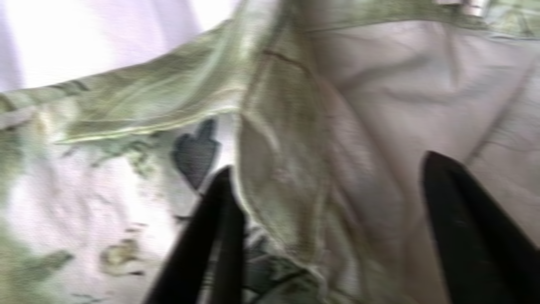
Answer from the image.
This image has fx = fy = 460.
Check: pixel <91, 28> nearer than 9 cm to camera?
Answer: no
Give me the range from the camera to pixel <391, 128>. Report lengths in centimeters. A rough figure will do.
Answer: 20 cm
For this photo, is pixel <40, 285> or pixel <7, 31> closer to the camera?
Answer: pixel <40, 285>
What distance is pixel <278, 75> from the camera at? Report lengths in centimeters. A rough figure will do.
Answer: 12 cm
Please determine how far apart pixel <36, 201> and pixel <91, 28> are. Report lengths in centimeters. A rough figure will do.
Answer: 6 cm
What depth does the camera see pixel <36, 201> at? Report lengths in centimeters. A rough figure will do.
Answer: 14 cm
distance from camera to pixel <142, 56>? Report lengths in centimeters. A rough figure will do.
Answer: 17 cm
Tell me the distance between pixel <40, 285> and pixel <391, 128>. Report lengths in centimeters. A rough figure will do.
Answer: 14 cm
